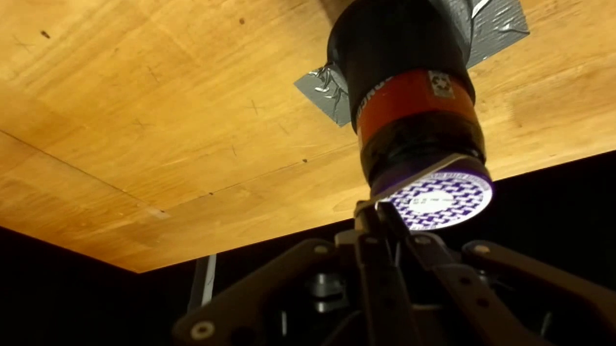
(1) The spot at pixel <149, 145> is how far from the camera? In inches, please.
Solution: About 14.7 in from the camera.
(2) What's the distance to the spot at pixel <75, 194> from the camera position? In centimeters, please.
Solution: I'd estimate 45.2 cm.
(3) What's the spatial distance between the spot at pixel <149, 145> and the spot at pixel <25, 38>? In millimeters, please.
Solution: They're about 134 mm apart.
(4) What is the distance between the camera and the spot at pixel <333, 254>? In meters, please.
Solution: It's 0.123 m away.
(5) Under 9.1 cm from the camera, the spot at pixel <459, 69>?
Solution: no
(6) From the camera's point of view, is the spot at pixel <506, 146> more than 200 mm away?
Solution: yes
